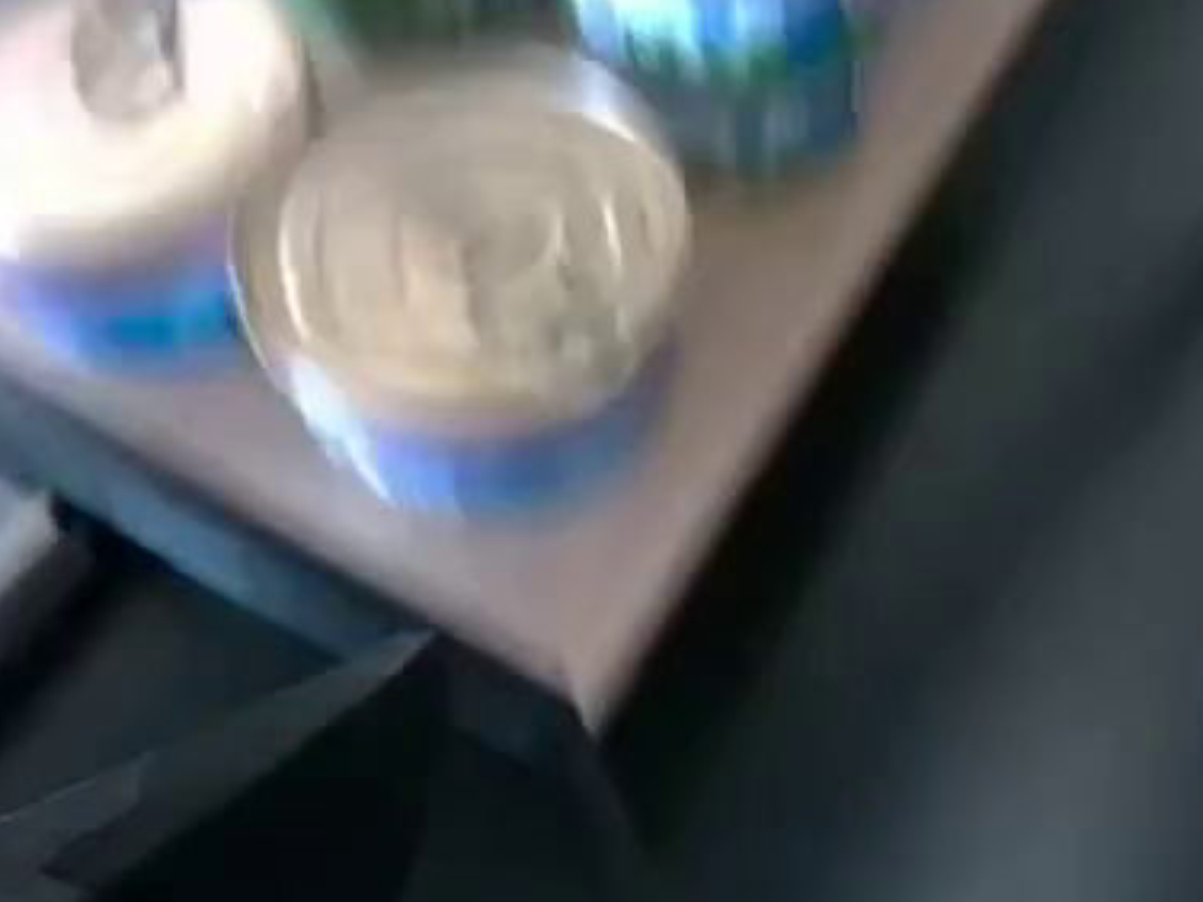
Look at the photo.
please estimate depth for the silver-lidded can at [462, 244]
21.1 centimetres
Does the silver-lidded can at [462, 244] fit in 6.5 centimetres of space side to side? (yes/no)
No
